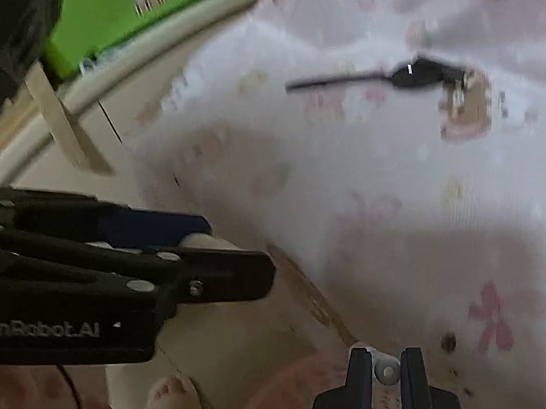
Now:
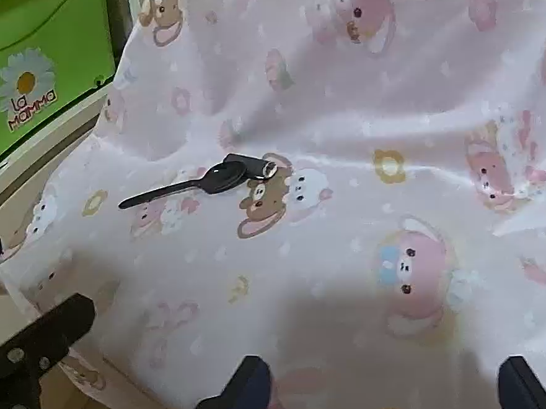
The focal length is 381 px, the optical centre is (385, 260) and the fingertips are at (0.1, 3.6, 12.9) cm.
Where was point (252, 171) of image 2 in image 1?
[448, 75]
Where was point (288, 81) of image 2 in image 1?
out of view
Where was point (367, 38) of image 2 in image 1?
out of view
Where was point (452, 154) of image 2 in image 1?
out of view
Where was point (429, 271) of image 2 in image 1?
out of view
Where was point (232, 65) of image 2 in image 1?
out of view
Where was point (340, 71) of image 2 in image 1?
out of view
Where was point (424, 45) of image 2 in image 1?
out of view
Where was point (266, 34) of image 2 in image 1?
out of view
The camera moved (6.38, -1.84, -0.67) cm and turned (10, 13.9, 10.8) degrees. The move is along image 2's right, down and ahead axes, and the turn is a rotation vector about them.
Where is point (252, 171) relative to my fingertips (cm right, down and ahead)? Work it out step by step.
Same point in image 1: (448, 75)
Lens distortion: too large to triangulate
Estimated depth ≈ 27.4 cm
Right of the camera ≈ -10.2 cm
Down from the camera ≈ -6.9 cm
From the fingertips = (right, down, depth) - fingertips = (-10.2, -6.9, 27.4) - (0.1, 3.6, 12.9) = (-10.3, -10.5, 14.5) cm
Between the fingers? no
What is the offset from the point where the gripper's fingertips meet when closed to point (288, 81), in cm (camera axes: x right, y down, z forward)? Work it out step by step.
Same point in image 1: out of view, so can't triangulate
Estimated depth ≈ 25.1 cm
Right of the camera ≈ -7.1 cm
Down from the camera ≈ -13.2 cm
From the fingertips = (right, down, depth) - fingertips = (-7.1, -13.2, 25.1) - (0.1, 3.6, 12.9) = (-7.2, -16.8, 12.2) cm
Between the fingers? no
